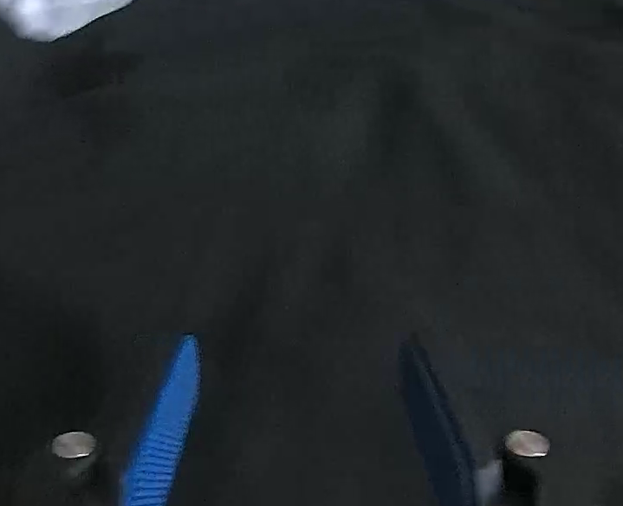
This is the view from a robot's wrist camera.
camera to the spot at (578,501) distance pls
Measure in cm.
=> 6.0 centimetres
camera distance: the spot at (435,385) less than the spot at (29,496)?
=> No
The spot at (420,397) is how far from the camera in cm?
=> 9.6 centimetres
